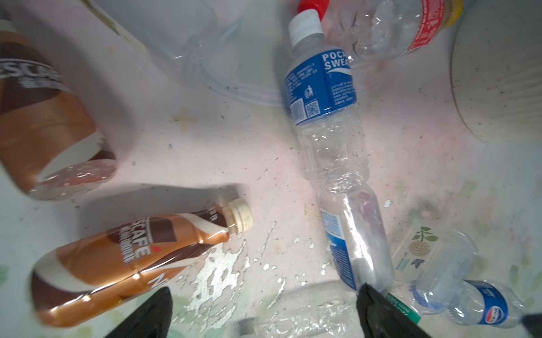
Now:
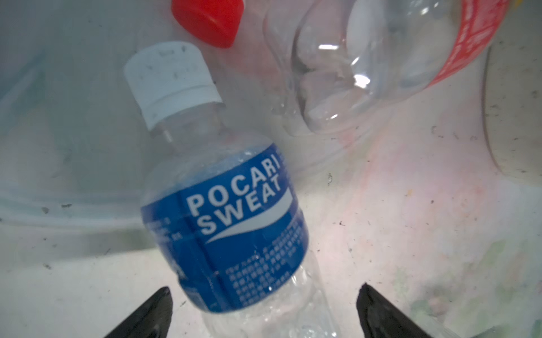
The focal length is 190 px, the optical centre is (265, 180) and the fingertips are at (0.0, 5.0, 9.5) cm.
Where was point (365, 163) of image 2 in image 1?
[379, 101]
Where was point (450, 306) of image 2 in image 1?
[437, 222]
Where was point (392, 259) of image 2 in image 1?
[395, 170]
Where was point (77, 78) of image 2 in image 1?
[252, 30]
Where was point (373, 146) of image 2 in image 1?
[383, 92]
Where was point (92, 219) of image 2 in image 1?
[245, 97]
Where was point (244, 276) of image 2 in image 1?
[337, 91]
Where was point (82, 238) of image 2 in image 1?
[239, 106]
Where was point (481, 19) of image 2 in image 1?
[431, 14]
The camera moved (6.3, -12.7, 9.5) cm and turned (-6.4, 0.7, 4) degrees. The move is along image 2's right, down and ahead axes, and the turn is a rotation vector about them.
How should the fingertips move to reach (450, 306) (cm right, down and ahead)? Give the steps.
Same point in image 1: (437, 222)
Lens distortion: small
With the camera's turn undone = (437, 222) rotated by (6.4, -0.7, -4) degrees = (432, 188)
Shift in y = 188 - 306 = -118 px
Pixels from centre = 188 - 180 = 8 px
Depth = (focal length * move down - pixels from centre * move ahead) / shift = (190 * (-12.7) - 8 * 9.5) / (-118) = (-2413 - 76) / (-118) = -2489 / (-118) = 21.1 cm
Right of the camera ≈ 20.8 cm
Down from the camera ≈ 13.0 cm
From the fingertips = (right, down, depth) - fingertips = (20.8, 13.0, 21.1) - (0.0, 5.0, 9.5) = (20.8, 8.0, 11.6) cm
Would the fingertips close on that exact spot? no
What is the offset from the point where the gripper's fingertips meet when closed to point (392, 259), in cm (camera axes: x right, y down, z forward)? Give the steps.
Same point in image 1: (395, 170)
Lens distortion: small
With the camera's turn undone = (395, 170) rotated by (6.4, -0.7, -4) degrees = (392, 140)
Shift in y = 140 - 259 = -119 px
Pixels from centre = 140 - 180 = -40 px
Depth = (focal length * move down - pixels from centre * move ahead) / shift = (190 * (-12.7) - (-40) * 9.5) / (-119) = (-2413 - (-380)) / (-119) = -2033 / (-119) = 17.1 cm
Right of the camera ≈ 11.5 cm
Down from the camera ≈ 6.6 cm
From the fingertips = (right, down, depth) - fingertips = (11.5, 6.6, 17.1) - (0.0, 5.0, 9.5) = (11.5, 1.6, 7.6) cm
Would the fingertips close on that exact spot? no
